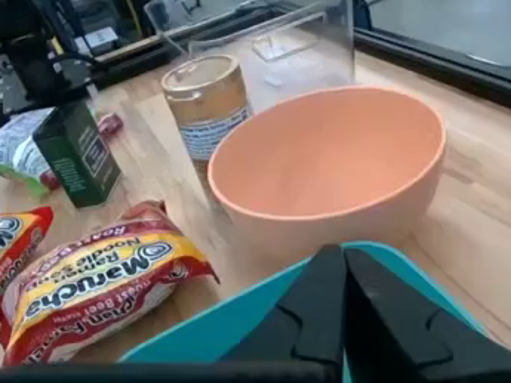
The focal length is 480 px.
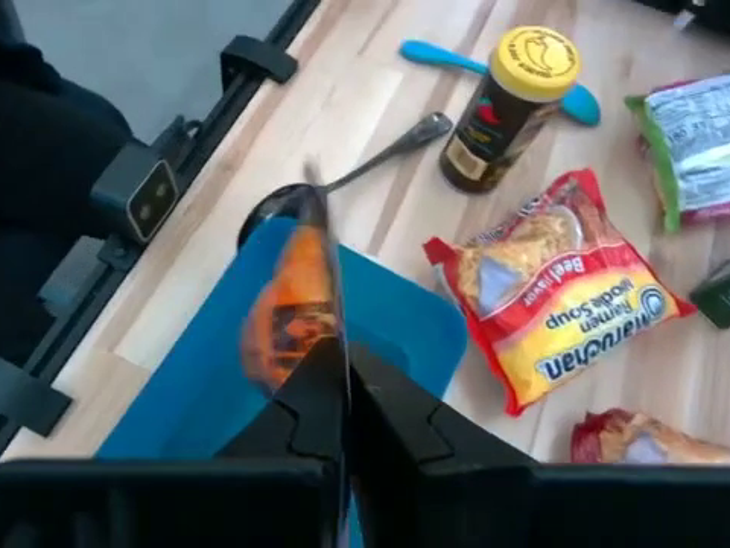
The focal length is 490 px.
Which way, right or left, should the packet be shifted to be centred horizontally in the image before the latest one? Right.
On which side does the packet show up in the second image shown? Right.
